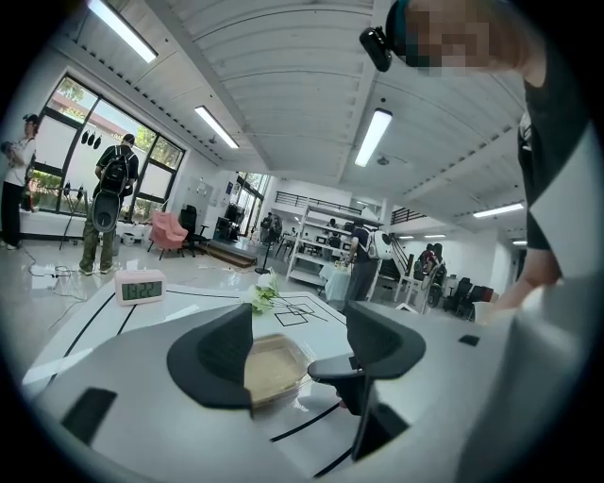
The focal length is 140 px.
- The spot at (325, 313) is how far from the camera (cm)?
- Roughly 50.6 centimeters from the viewpoint.
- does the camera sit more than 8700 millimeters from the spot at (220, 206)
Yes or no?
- no
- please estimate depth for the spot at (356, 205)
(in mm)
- Its depth is about 4635 millimeters.
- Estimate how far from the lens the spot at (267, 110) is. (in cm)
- Looks like 178.8 centimeters.
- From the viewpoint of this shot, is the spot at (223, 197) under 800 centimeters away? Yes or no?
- yes
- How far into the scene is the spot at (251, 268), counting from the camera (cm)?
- Approximately 317.0 centimeters.
